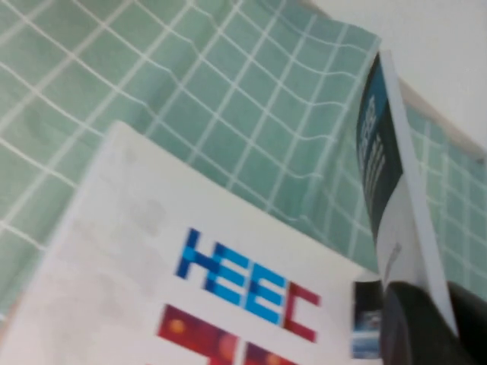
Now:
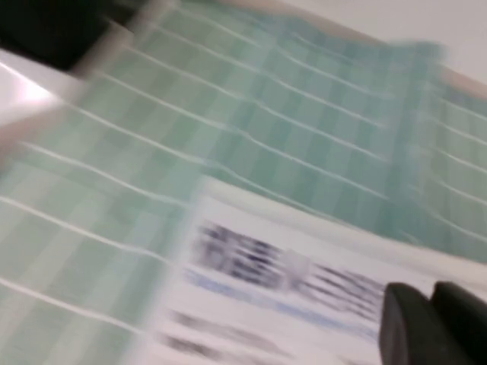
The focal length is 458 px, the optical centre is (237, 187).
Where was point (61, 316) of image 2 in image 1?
out of view
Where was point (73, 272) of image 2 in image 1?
out of view
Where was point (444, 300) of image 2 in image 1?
on the gripper
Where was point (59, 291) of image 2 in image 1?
out of view
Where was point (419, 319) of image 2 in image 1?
on the gripper
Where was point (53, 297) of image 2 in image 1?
out of view
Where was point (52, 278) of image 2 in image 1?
out of view
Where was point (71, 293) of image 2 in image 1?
out of view
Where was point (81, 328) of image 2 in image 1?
out of view
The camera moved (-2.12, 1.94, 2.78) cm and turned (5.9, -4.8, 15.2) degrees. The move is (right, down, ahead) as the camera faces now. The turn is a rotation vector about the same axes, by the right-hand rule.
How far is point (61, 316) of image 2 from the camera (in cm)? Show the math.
In image 1: out of view, so can't triangulate
Estimated depth: about 29.1 cm
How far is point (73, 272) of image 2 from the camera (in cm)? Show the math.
In image 1: out of view, so can't triangulate
Estimated depth: about 30.9 cm
